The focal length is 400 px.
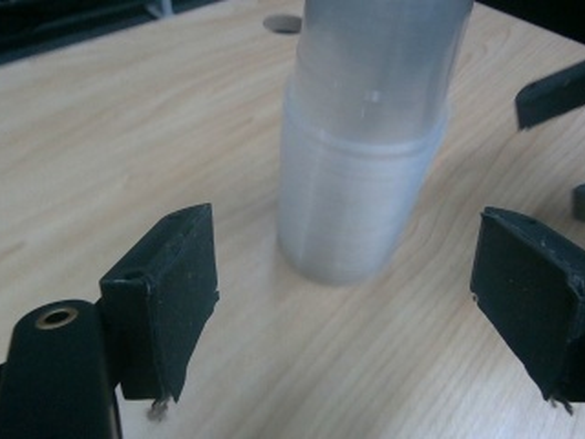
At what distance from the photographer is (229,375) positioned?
188mm

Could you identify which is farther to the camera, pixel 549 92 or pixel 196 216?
pixel 549 92

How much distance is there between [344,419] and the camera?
0.18 m

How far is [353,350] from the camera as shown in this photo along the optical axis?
19.9cm

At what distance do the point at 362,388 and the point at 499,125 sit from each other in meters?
0.26

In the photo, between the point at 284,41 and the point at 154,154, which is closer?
the point at 154,154

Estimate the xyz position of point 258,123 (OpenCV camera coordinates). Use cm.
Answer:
(-2.6, -7.6, 31.6)

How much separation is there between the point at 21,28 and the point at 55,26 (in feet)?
0.39

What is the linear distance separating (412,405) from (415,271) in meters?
0.08

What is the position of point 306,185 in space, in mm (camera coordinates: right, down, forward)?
(6, -15, 171)

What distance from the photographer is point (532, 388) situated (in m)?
0.19

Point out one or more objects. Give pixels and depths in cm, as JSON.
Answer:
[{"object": "cups", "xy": [361, 165], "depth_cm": 15.3}]

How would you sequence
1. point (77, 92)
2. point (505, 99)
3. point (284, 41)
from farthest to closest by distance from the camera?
point (284, 41) → point (505, 99) → point (77, 92)

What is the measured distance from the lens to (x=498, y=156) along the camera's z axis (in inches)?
12.00

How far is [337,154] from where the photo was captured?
153 millimetres

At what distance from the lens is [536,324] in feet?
0.25

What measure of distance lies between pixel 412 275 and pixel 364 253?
0.05m

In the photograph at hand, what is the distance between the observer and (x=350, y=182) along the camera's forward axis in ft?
0.52
